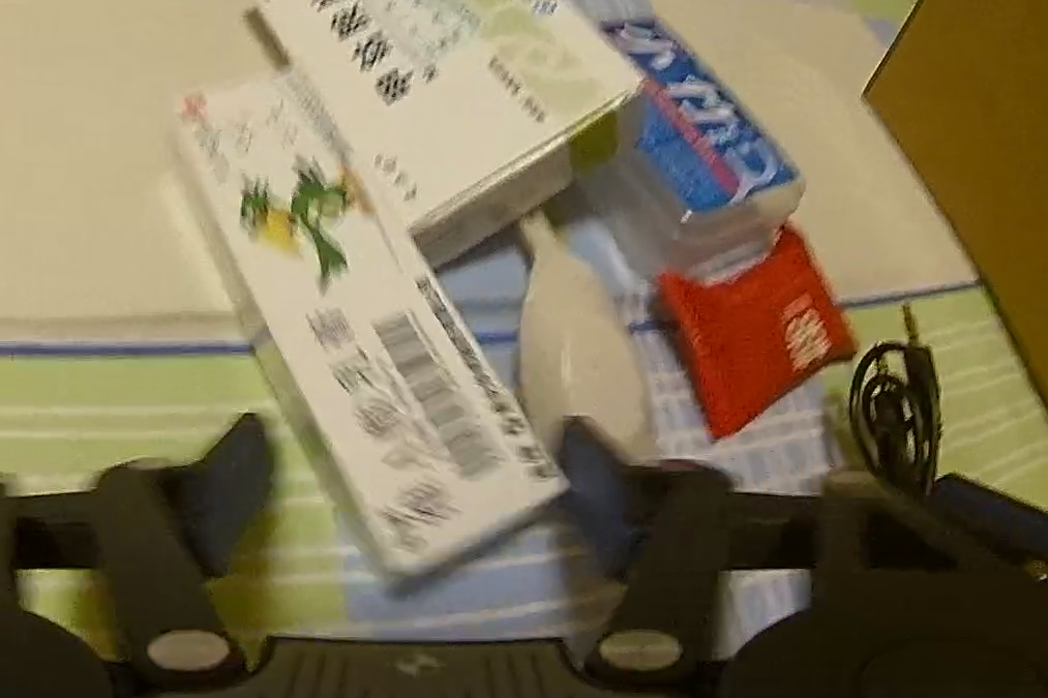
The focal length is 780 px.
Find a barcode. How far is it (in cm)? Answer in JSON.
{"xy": [440, 396], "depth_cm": 15.0}
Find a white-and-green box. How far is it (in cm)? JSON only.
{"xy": [430, 72], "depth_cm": 19.3}
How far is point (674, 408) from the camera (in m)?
0.187
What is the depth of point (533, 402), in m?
0.172
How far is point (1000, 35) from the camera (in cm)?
21.7
